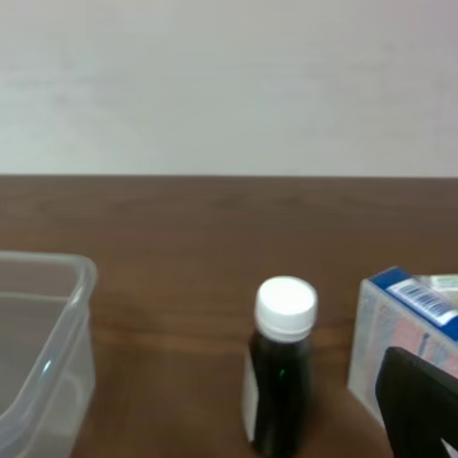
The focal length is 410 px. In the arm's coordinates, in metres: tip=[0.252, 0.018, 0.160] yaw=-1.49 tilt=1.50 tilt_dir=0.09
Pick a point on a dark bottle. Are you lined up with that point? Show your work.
Dark bottle: at (281, 363)
Where the gripper would land, going straight down: below the image
Offset right in the image ~ 0.047 m
Offset up in the image ~ 0.085 m
Image right, in the arm's axes = (cos(yaw), sin(yaw)) = (cos(-1.49), sin(-1.49)) = (0.081, -0.997)
Image up, in the arm's axes = (-sin(yaw), cos(yaw)) = (0.997, 0.081)
Move = offset right * image right + offset up * image up = 0.047 * (0.081, -0.997) + 0.085 * (0.997, 0.081) = (0.089, -0.040) m
New position = tip + move = (0.252, 0.018) + (0.089, -0.040) = (0.341, -0.022) m
Distance to move = sqrt(0.089**2 + (-0.040)**2) = 0.098 m
Lined up (within 0.02 m)? 0.098 >= 0.02, so no
